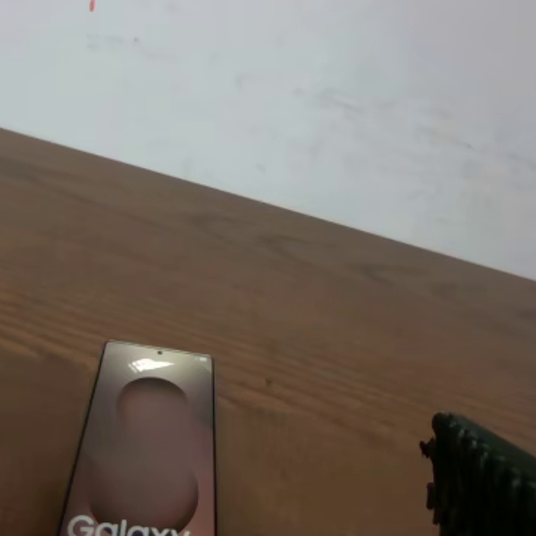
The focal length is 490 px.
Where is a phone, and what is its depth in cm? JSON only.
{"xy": [143, 486], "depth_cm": 24.8}
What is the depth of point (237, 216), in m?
0.562
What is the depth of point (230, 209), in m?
0.572
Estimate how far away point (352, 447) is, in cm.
31.9
